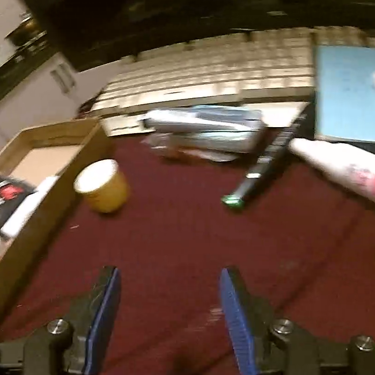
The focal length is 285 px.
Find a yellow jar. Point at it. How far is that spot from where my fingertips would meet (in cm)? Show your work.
Where the fingertips would meet: pixel (172, 274), depth ≈ 12.9 cm
Yellow jar: pixel (103, 185), depth ≈ 23.9 cm
Forward = object depth - fingertip depth = 23.9 - 12.9 = 11.0 cm
Right of the fingertips ≈ -5.8 cm
Down from the fingertips ≈ -4.6 cm
Straight-line distance = √(forward² + right² + down²) = √(11.0² + (-5.8)² + (-4.6)²) = 13.3 cm
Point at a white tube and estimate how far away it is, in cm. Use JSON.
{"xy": [353, 171], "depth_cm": 16.0}
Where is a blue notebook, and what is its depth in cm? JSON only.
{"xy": [346, 97], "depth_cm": 19.4}
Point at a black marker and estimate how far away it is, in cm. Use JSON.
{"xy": [261, 166], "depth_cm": 20.8}
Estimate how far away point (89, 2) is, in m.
0.33
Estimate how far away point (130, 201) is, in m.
0.26
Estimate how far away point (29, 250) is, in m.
0.25
